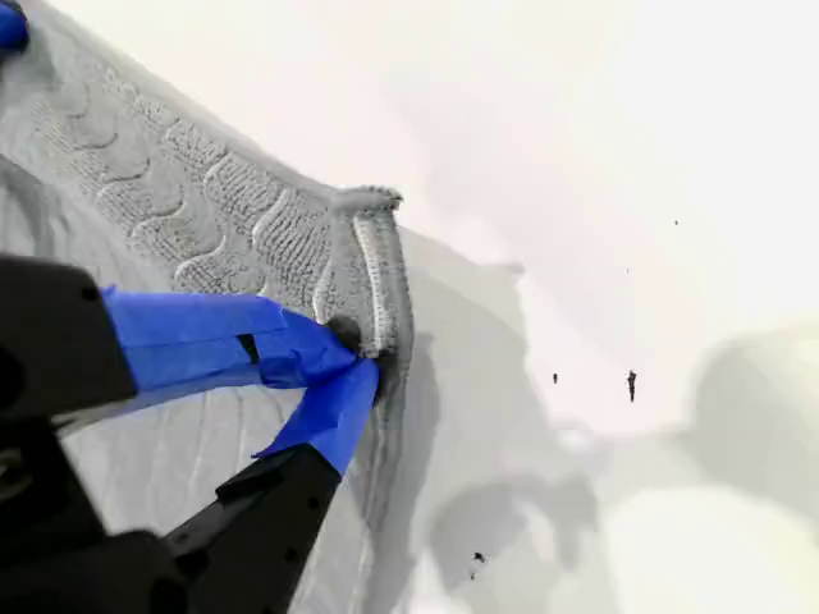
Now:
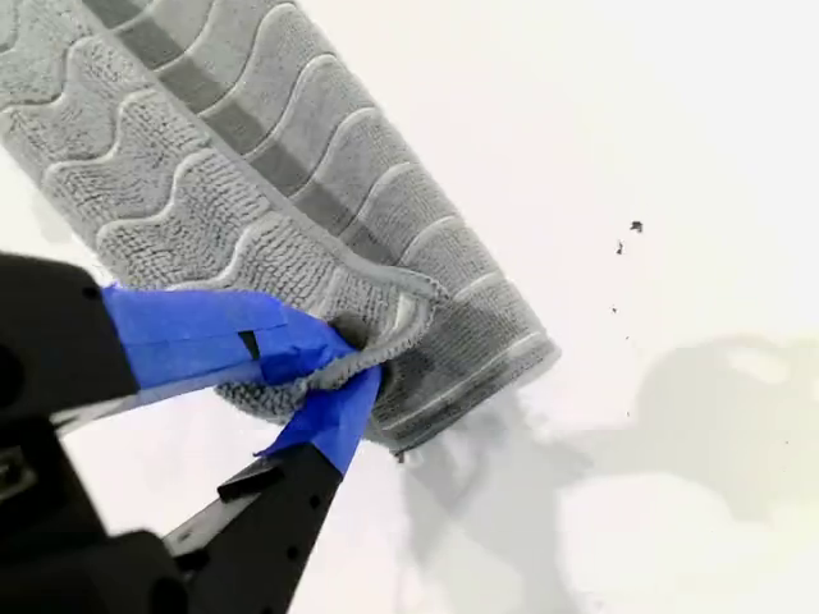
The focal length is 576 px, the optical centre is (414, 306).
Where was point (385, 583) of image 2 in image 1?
out of view
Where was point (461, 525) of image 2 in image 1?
out of view
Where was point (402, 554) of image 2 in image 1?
out of view
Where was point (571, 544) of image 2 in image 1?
out of view
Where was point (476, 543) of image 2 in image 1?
out of view
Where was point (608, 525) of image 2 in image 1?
out of view
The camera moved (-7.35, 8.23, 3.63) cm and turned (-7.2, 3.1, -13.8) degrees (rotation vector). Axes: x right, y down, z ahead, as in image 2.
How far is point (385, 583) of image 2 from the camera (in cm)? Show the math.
Match in image 1: out of view, so can't triangulate
Depth ≈ 19.0 cm
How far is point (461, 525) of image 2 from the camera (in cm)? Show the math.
Match in image 1: out of view, so can't triangulate
Depth ≈ 18.2 cm
